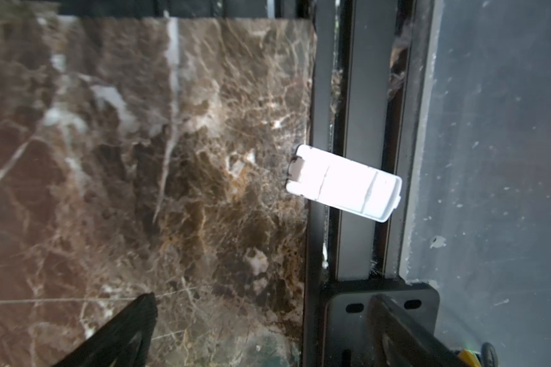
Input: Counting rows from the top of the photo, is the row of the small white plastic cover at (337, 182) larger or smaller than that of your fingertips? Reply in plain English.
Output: The row number is smaller for the small white plastic cover at (337, 182).
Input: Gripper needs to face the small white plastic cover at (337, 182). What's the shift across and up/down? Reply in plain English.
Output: The end effector points straight at the small white plastic cover at (337, 182) after shifting 43 mm to the right and 37 mm up.
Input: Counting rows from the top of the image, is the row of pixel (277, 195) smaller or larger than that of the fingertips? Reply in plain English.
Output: The row number is smaller for pixel (277, 195).
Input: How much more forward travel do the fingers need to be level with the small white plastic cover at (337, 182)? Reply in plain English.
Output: To be level with the small white plastic cover at (337, 182), the gripper must still advance 41 mm.
